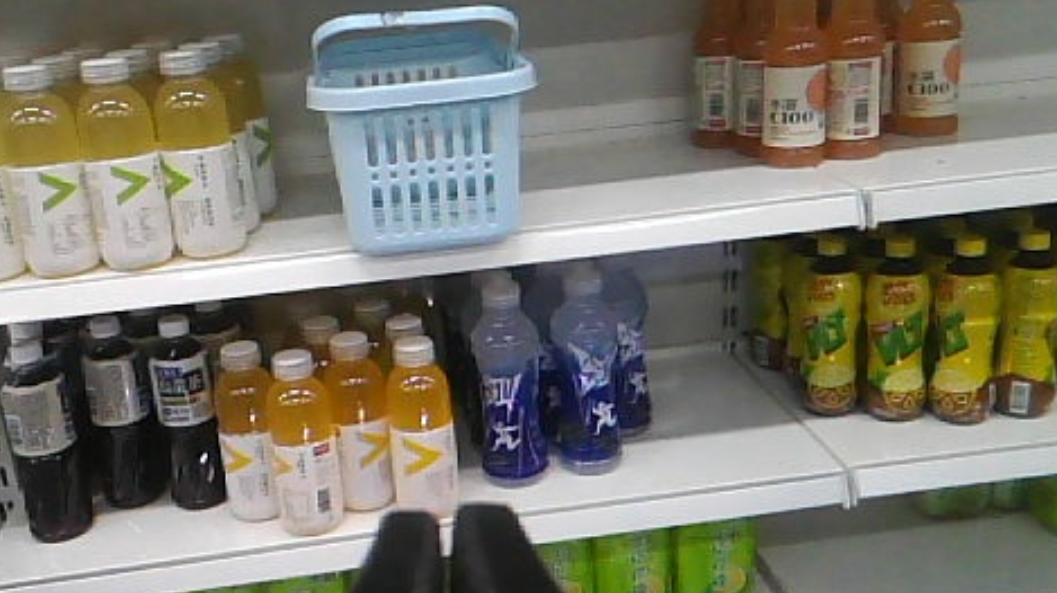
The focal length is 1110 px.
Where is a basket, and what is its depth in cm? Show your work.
Position in the image: (422, 136)
Edge pixels: (416, 12), (433, 248)
Span in the image = sqrt((433 - 416)^2 + (248 - 12)^2) = 237 px
Real span ≈ 18.9 cm
Depth = focal length * real span / span in the image = 1110 * 18.9 / 237 = 88.5 cm
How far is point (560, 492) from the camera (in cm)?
107.3
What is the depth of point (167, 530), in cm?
104.8
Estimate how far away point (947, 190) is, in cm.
107.2
